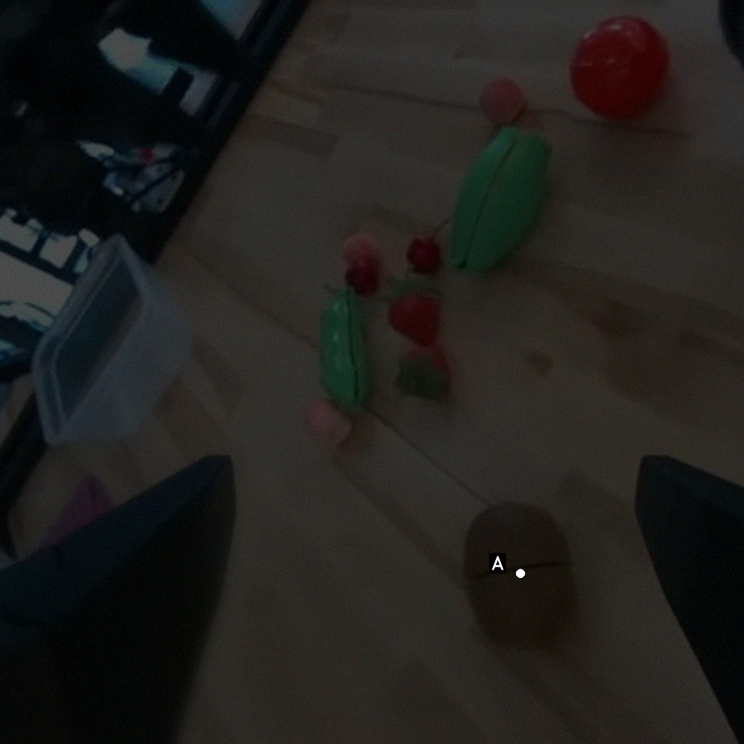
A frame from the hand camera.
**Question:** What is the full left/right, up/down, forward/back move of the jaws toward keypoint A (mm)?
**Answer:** 45 mm right, then 132 mm down, then 148 mm forward.

